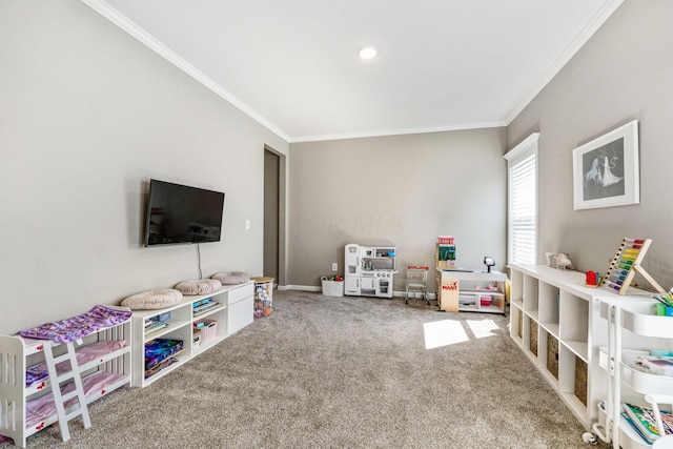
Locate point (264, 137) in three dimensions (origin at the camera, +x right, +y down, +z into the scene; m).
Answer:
(-1.03, -1.24, 4.13)

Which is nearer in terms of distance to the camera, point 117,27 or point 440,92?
point 117,27

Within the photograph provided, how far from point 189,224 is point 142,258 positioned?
0.46 metres

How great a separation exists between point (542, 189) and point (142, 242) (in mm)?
3737

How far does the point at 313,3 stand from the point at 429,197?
10.1 ft

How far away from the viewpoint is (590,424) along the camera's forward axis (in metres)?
1.50

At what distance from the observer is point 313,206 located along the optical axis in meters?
4.85

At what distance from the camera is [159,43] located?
2.38 metres

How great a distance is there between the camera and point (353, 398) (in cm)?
181

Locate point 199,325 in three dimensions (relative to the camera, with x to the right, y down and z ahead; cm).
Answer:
(-121, 89, 256)

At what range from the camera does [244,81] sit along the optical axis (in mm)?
2990

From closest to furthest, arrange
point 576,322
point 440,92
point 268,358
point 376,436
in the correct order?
point 376,436 → point 576,322 → point 268,358 → point 440,92

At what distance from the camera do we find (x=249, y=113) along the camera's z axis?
371cm

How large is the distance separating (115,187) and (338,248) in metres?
3.19

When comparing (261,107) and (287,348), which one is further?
(261,107)

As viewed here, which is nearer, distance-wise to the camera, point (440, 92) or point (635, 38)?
point (635, 38)

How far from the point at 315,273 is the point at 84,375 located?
10.5 ft

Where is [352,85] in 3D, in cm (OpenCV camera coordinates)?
(17, -147, 306)

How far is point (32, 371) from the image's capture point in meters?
1.49

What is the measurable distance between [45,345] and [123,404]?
60 cm

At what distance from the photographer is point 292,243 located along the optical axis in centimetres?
494

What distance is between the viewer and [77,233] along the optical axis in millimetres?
1838

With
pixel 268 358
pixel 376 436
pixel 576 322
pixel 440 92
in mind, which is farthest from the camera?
pixel 440 92
